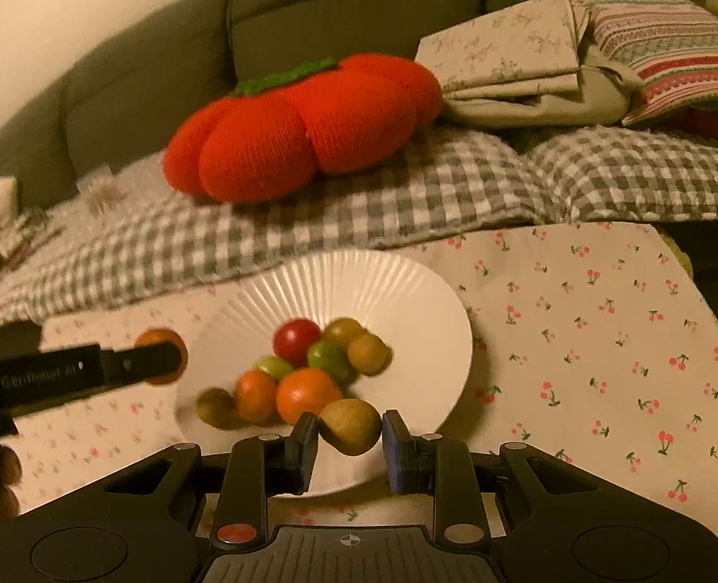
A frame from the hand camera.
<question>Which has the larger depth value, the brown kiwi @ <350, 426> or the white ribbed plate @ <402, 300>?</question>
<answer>the white ribbed plate</answer>
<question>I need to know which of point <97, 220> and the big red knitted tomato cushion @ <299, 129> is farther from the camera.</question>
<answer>point <97, 220></answer>
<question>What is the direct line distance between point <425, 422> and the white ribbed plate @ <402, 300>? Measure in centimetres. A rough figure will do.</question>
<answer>11 centimetres</answer>
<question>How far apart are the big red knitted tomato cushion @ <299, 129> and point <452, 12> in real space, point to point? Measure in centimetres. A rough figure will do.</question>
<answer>57 centimetres</answer>
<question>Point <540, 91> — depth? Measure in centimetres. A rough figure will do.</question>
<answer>42 centimetres</answer>
